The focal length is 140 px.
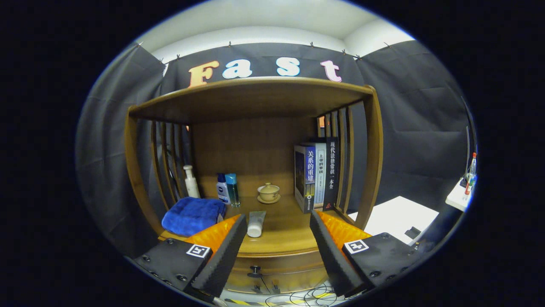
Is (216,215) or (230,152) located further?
(230,152)

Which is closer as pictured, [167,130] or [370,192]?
[370,192]

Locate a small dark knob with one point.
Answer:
(255, 269)

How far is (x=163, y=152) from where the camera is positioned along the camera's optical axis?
0.344 m

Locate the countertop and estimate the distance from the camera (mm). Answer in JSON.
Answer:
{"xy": [283, 232], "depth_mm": 335}

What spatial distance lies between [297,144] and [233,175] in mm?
279

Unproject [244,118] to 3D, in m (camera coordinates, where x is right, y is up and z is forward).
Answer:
(-0.128, 0.190, 0.542)

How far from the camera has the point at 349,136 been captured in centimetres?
33.2

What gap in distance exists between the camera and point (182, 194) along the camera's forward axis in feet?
1.412

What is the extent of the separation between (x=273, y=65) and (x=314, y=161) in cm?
94.4

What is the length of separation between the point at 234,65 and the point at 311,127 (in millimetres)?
836

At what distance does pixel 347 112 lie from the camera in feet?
1.102

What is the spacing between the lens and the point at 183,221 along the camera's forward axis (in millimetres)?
283

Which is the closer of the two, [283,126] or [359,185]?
[283,126]

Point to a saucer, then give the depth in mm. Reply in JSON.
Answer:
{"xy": [268, 201], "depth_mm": 516}

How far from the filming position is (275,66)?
837mm

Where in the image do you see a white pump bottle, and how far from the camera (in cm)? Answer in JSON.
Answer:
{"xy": [191, 181], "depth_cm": 46.2}

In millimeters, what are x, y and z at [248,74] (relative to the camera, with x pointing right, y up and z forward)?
(-200, 709, 827)

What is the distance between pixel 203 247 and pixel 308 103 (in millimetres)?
400

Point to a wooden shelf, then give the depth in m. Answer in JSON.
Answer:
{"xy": [251, 96], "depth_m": 0.275}

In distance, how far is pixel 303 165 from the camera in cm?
42.6

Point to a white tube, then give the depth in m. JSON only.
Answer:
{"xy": [256, 223], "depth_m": 0.330}

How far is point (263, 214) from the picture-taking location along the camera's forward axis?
0.419 metres
